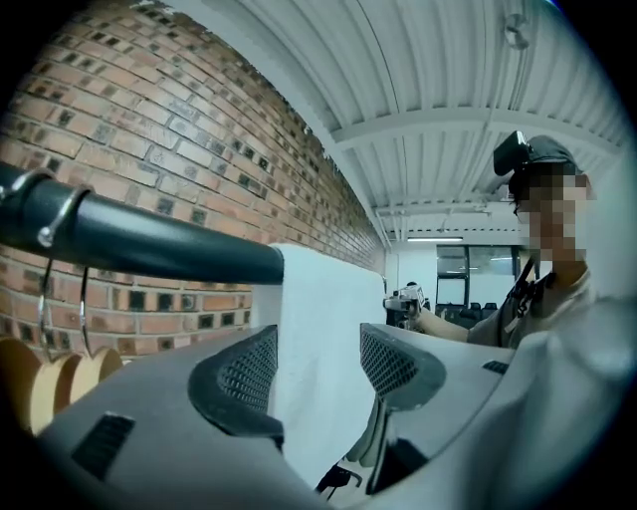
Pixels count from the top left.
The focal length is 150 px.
Compute the depth of the spot at pixel [215, 209] in camera coordinates. Use cm.
41
Compute the depth of the spot at pixel [431, 253] in camera coordinates. Use cm.
345
Compute the depth of the spot at pixel [418, 257] in camera coordinates. Use cm.
360
Compute the depth of the spot at pixel [401, 254] in camera coordinates. Use cm.
381
Compute the depth of the spot at pixel [323, 235] in camera coordinates. Use cm.
99
Compute the depth of the spot at pixel [380, 240] in camera coordinates. Use cm.
336
